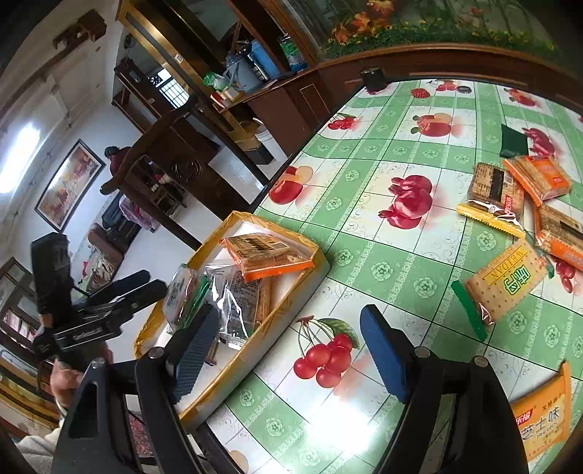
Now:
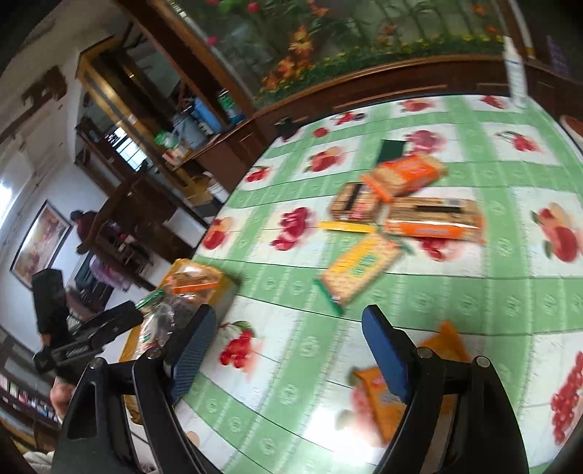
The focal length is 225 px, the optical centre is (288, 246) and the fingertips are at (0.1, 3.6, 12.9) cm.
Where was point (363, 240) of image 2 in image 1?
[514, 246]
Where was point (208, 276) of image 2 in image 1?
[295, 249]
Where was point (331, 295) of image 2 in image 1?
[483, 313]
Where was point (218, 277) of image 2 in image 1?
[309, 253]
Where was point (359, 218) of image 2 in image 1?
[506, 215]
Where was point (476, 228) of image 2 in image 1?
out of view
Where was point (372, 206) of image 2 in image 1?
[518, 204]
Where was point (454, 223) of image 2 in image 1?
out of view
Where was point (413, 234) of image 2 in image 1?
[559, 255]
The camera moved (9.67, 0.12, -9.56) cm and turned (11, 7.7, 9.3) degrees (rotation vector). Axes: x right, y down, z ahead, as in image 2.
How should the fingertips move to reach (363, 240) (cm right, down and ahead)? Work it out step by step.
Same point in image 1: (514, 246)
Lens distortion: too large to triangulate
Estimated depth ≈ 24.2 cm
Right of the camera ≈ 8.3 cm
Down from the camera ≈ -0.6 cm
From the fingertips = (right, down, depth) − fingertips = (8.3, -0.6, 24.2) − (0.1, 3.6, 12.9) = (8.2, -4.2, 11.3) cm
Between the fingers? no
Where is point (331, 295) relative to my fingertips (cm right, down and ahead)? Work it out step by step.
Same point in image 1: (483, 313)
Lens distortion: too large to triangulate
Estimated depth ≈ 22.6 cm
Right of the camera ≈ 4.4 cm
Down from the camera ≈ 5.1 cm
From the fingertips = (right, down, depth) − fingertips = (4.4, 5.1, 22.6) − (0.1, 3.6, 12.9) = (4.3, 1.5, 9.7) cm
Between the fingers? no
